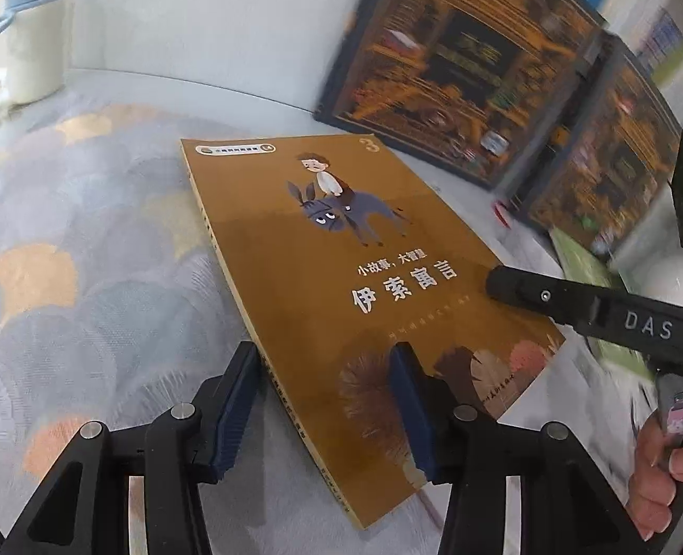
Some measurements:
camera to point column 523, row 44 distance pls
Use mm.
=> 187
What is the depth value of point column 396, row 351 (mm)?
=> 115
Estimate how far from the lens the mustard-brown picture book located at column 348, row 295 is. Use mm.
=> 144
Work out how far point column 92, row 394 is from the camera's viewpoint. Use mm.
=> 86
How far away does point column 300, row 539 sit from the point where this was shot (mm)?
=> 85
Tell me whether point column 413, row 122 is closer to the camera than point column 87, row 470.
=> No.
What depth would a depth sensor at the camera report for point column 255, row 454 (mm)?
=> 100
